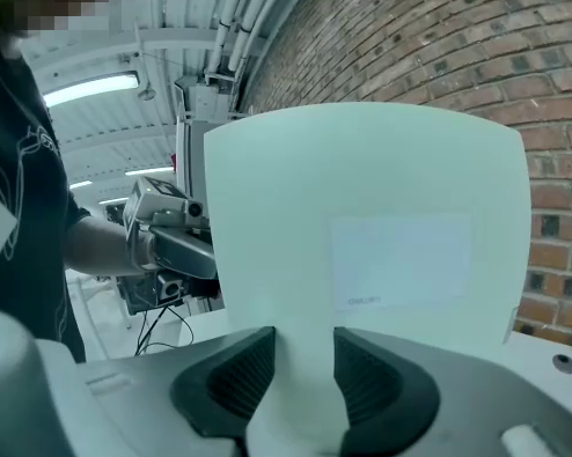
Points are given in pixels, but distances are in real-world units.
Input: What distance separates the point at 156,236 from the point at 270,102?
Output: 148.2 centimeters
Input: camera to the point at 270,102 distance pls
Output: 124.8 centimeters
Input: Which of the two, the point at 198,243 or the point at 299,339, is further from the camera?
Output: the point at 198,243
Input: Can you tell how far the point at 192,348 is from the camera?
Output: 7.0 centimeters
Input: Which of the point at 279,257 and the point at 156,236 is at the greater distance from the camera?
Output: the point at 156,236
